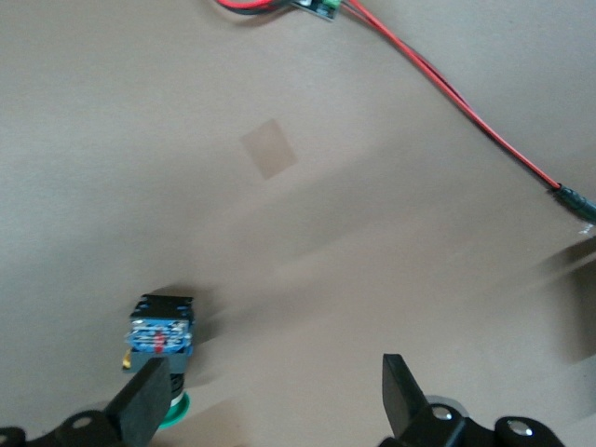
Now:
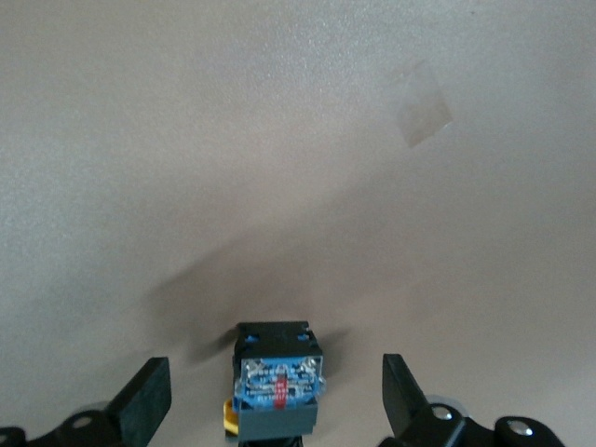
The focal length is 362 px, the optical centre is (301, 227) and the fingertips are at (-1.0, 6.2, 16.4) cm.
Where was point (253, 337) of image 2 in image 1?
[146, 305]
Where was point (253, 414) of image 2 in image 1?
[140, 356]
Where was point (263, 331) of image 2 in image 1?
[155, 301]
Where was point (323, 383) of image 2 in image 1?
[188, 338]
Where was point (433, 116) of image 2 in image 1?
[283, 158]
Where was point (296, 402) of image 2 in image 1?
[170, 350]
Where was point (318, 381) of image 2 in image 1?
[184, 337]
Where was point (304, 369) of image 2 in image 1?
[174, 328]
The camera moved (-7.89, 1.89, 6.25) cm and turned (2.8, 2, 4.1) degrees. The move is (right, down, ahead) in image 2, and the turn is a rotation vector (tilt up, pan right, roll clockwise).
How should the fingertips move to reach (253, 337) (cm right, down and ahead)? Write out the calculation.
Same point in image 1: (146, 305)
Lens distortion: small
Corrected for the turn = (146, 305) rotated by (-2.8, -2, -4.1) degrees = (136, 337)
Parallax in x = 136 - 253 = -117 px
Pixels from centre = 136 - 301 = -165 px
Depth = (focal length * move right - pixels from centre * move ahead) / parallax = (362 * (-7.89) - (-165) * 6.25) / (-117) = (-2856.18 - (-1031.25)) / (-117) = -1824.93 / (-117) = 15.6 cm
Right of the camera = (x - centre x) * depth / focal length = (253 - 301) * 15.6 / 362 = -2.1 cm
Down from the camera = (y - centre y) * depth / focal length = (337 - 227) * 15.6 / 362 = 4.7 cm
Offset = (right, down, depth) - fingertips = (-2.1, 4.7, 15.6) - (-1.0, 6.2, 16.4) = (-1.1, -1.5, -0.8) cm
Would closing now pinch that exact spot? maybe
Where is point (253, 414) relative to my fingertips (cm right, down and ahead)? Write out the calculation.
Same point in image 1: (140, 356)
Lens distortion: small
Corrected for the turn = (140, 356) rotated by (-2.8, -2, -4.1) degrees = (132, 391)
Parallax in x = 132 - 253 = -121 px
Pixels from centre = 132 - 301 = -169 px
Depth = (focal length * move right - pixels from centre * move ahead) / parallax = (362 * (-7.89) - (-169) * 6.25) / (-121) = (-2856.18 - (-1056.25)) / (-121) = -1799.93 / (-121) = 14.9 cm
Right of the camera = (x - centre x) * depth / focal length = (253 - 301) * 14.9 / 362 = -2.0 cm
Down from the camera = (y - centre y) * depth / focal length = (414 - 227) * 14.9 / 362 = 7.7 cm
Offset = (right, down, depth) - fingertips = (-2.0, 7.7, 14.9) - (-1.0, 6.2, 16.4) = (-1.0, 1.5, -1.5) cm
Would closing now pinch that exact spot? maybe
